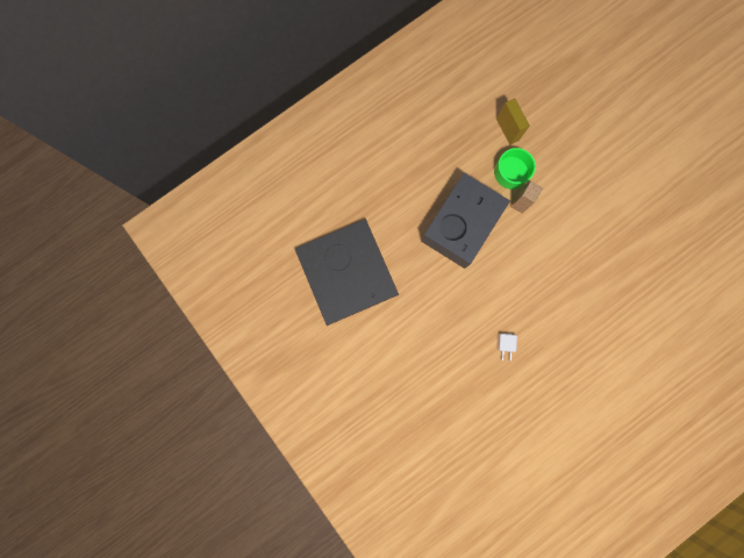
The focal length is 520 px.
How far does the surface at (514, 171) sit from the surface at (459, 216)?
146 mm
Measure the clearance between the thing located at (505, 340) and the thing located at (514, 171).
247 mm
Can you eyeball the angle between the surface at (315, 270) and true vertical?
90°
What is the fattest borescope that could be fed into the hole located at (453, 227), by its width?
44 mm
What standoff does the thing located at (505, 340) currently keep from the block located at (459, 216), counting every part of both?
121 mm
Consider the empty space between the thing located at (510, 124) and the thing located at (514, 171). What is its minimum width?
18 mm
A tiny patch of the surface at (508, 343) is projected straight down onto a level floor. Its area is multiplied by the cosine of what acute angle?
1°
